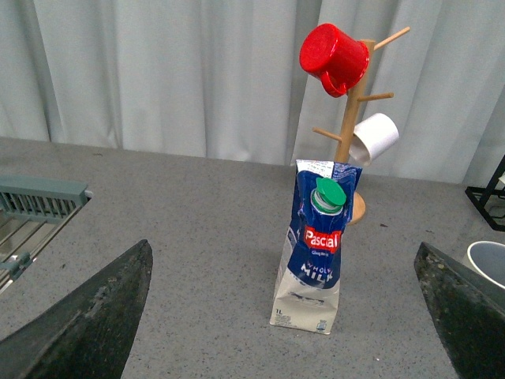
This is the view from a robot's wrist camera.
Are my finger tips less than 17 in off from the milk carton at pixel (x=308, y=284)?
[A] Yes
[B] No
[A]
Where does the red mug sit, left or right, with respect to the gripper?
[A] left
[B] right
[B]
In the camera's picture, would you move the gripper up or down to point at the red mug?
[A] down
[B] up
[B]
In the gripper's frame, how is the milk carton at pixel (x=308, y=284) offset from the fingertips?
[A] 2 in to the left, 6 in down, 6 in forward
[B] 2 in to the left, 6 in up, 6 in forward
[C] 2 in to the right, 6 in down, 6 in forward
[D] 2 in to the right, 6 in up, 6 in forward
[C]
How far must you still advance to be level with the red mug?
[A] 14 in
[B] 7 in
[A]
